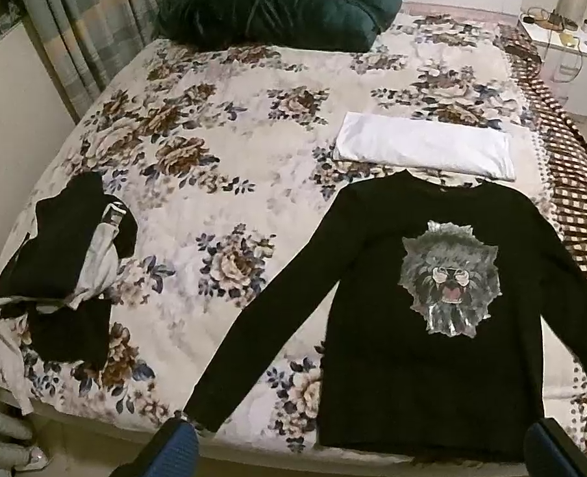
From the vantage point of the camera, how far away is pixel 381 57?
128.5cm

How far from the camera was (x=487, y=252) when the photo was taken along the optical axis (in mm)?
740

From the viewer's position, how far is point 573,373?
0.574 metres

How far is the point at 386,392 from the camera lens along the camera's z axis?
0.637 metres

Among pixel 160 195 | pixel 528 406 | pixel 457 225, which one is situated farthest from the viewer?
pixel 160 195

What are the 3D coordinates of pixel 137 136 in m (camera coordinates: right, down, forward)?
(-0.508, -0.340, 1.182)

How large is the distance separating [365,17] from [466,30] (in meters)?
0.458

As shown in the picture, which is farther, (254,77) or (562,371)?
(254,77)

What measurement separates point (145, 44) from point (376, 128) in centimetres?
153.0

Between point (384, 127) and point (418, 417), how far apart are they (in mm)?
737

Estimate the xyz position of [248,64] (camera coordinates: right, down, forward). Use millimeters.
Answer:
(-180, -632, 1334)

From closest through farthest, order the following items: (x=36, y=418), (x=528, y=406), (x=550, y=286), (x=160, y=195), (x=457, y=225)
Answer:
(x=528, y=406) → (x=550, y=286) → (x=457, y=225) → (x=160, y=195) → (x=36, y=418)

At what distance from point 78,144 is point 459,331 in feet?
4.353

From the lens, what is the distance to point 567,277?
66.4 centimetres

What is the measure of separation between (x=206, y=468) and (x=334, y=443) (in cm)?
60.7

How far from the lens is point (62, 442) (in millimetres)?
1122

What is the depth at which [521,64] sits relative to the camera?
119.7cm

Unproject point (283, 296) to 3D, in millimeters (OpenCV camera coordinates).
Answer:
(-20, 112, 768)

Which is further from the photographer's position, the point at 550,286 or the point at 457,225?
the point at 457,225

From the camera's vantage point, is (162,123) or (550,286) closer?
(550,286)

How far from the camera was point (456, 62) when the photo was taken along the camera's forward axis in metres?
1.227

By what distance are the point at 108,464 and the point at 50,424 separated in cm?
33.2

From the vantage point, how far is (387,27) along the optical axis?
143.4cm
